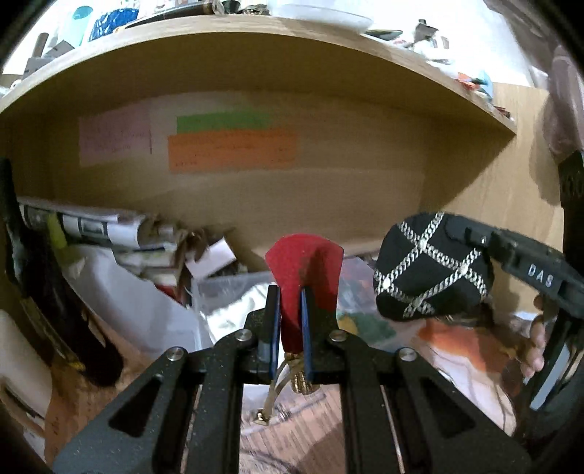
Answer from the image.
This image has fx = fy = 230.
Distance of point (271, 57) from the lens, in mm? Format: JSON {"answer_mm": 138}
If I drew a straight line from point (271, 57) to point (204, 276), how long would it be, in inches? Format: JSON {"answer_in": 11.5}
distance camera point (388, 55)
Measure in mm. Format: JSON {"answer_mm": 116}
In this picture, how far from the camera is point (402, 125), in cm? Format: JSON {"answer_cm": 36.7}
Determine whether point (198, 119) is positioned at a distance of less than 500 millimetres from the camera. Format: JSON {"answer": true}
